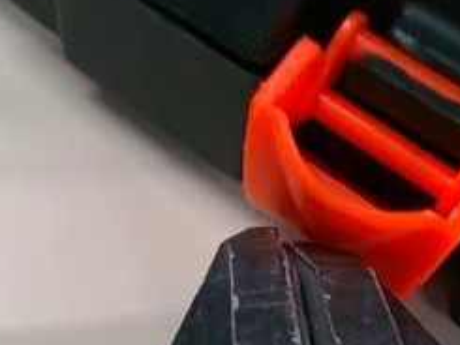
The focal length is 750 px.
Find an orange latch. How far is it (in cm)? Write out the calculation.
Location: (376, 192)
Edges: (316, 239), (424, 63)
Apparent size = √((424 - 316)² + (239 - 63)²) = 206 px
Physical size ≈ 2.4 cm
Distance = focal length × physical size / apparent size = 750 × 2.4 / 206 = 8.7 cm
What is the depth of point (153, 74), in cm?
11.0
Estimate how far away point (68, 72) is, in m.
0.124
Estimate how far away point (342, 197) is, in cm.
8.7
